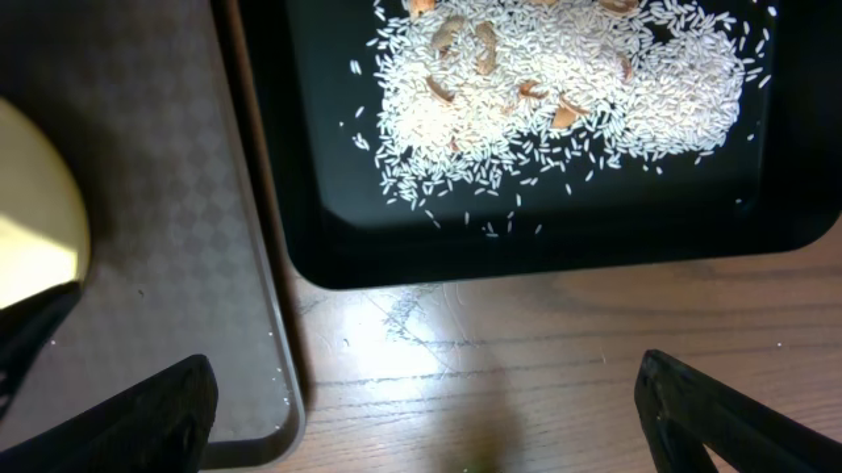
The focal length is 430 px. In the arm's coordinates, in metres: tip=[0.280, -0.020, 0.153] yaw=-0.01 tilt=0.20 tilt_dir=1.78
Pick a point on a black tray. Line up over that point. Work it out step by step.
Black tray: pixel (750, 204)
Spot straight below the gripper: (430, 229)
Gap right in the image ≈ 0.181 m
Gap up in the image ≈ 0.018 m
Image right, in the arm's axes = (cos(yaw), sin(yaw)) = (cos(-0.01), sin(-0.01)) = (1.000, -0.010)
Image up, in the arm's axes = (-sin(yaw), cos(yaw)) = (0.010, 1.000)
Move = gap right × image right + gap up × image up = 0.181 × (1.000, -0.010) + 0.018 × (0.010, 1.000) = (0.181, 0.016) m
New position = tip + move = (0.280, -0.020) + (0.181, 0.016) = (0.461, -0.004) m
Distance to move = √(0.181² + 0.016²) = 0.182 m
Lined up before moving (within 0.02 m)? 0.182 ≥ 0.02, so no
